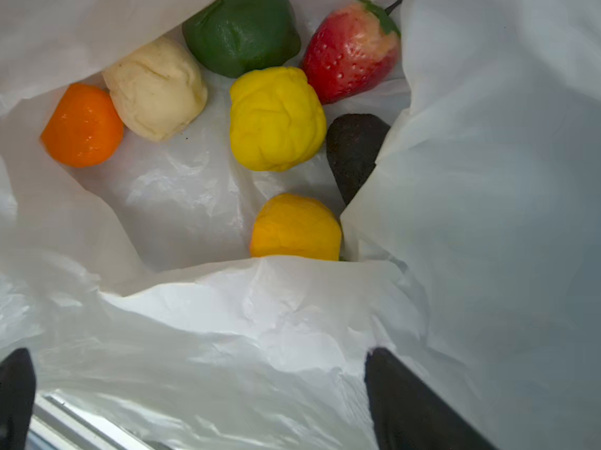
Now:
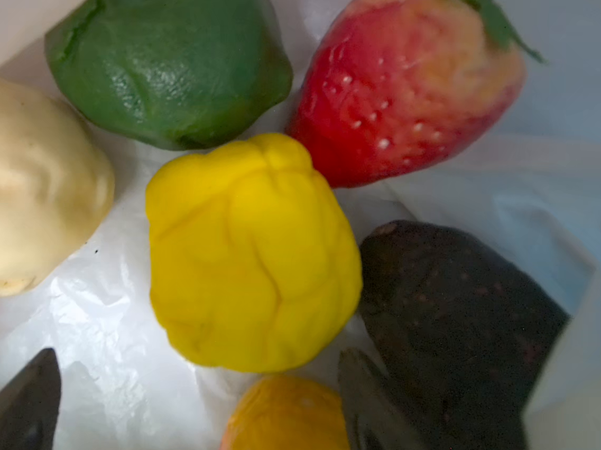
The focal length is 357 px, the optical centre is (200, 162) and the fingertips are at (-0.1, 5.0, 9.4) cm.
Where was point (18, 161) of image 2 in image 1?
[179, 66]
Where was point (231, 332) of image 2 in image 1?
[269, 132]
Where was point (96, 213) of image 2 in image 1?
[202, 102]
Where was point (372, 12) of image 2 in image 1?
[336, 17]
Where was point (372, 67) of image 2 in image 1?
[335, 40]
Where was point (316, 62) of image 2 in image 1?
[312, 39]
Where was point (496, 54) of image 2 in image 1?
[384, 35]
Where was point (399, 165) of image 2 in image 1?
[347, 86]
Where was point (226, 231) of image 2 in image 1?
[270, 95]
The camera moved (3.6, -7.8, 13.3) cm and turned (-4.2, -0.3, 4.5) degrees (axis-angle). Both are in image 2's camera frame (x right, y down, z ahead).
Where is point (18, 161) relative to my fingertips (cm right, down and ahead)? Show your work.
Same point in image 1: (179, 66)
Lens distortion: small
With the camera's turn undone = (179, 66) rotated by (4.2, 0.3, -4.5) degrees = (172, 39)
Disparity in x = 172 − 18 = 154 px
Pixels from centre = 172 − 200 = -28 px
Depth = (focal length × move right − pixels from centre × move ahead) ÷ disparity = (357 × 3.6 − (-28) × 13.3) ÷ 154 = (1285.2 − (-372.4)) ÷ 154 = 1657.6 ÷ 154 = 10.8 cm
Right of the camera = (x − centre x) × depth ÷ focal length = (18 − 200) × 10.8 ÷ 357 = -5.5 cm
Down from the camera = (y − centre y) × depth ÷ focal length = (161 − 162) × 10.8 ÷ 357 = 0.0 cm
From the fingertips = (right, down, depth) − fingertips = (-5.5, 0.0, 10.8) − (-0.1, 5.0, 9.4) = (-5.4, -5.0, 1.4) cm
Would closing now pinch that exact spot? no
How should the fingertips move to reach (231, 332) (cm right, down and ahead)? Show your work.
Same point in image 1: (269, 132)
Lens distortion: small
With the camera's turn undone = (269, 132) rotated by (4.2, 0.3, -4.5) degrees = (268, 100)
Disparity in y = 100 − 332 = -232 px
Pixels from centre = 100 − 162 = -62 px
Depth = (focal length × move down − pixels from centre × move ahead) ÷ disparity = (357 × (-7.8) − (-62) × 13.3) ÷ (-232) = (-2784.6 − (-824.6)) ÷ (-232) = -1960 ÷ (-232) = 8.4 cm
Right of the camera ≈ 0.7 cm
Down from the camera ≈ 3.8 cm
From the fingertips = (right, down, depth) − fingertips = (0.7, 3.8, 8.4) − (-0.1, 5.0, 9.4) = (0.8, -1.2, -1.0) cm
Would closing now pinch that exact spot? maybe
